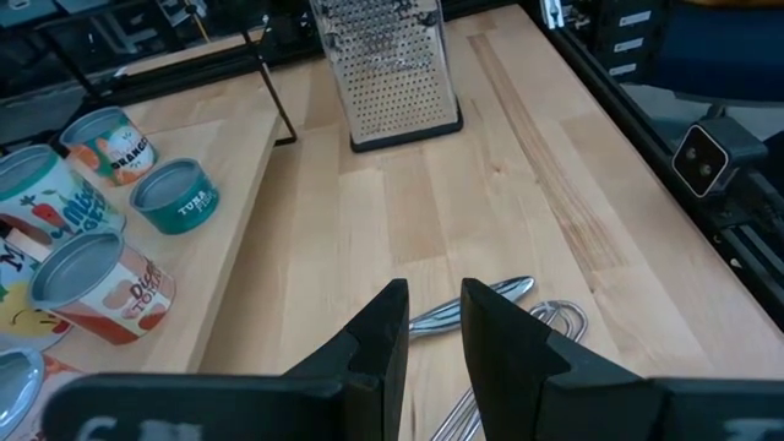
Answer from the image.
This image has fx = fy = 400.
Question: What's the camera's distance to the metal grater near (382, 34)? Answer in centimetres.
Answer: around 35.9 cm

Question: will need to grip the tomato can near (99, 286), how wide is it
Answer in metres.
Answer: around 0.061 m

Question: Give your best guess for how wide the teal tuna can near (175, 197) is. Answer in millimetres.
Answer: around 60 mm

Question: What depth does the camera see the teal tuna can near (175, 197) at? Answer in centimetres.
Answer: around 33.2 cm

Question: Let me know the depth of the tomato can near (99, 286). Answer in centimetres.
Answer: around 25.2 cm

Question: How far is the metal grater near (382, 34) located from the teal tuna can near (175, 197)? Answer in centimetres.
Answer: around 23.1 cm

